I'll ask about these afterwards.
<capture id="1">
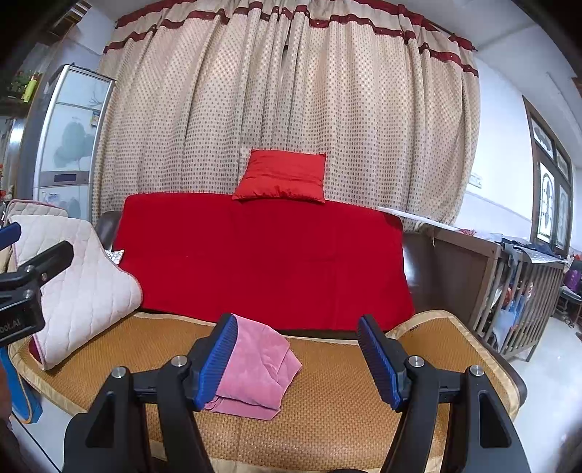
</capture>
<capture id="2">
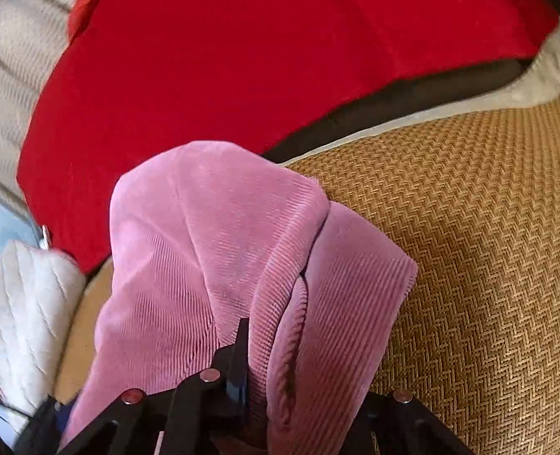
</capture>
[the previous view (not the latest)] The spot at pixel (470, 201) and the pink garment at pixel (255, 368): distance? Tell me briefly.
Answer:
approx 162.7 centimetres
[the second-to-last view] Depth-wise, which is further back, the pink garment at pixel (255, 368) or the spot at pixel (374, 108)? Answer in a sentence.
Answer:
It's the spot at pixel (374, 108).
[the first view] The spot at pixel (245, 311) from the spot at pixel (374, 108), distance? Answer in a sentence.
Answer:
It's about 115.5 centimetres.
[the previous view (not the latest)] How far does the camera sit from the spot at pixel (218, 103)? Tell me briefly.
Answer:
91.8 centimetres or so.
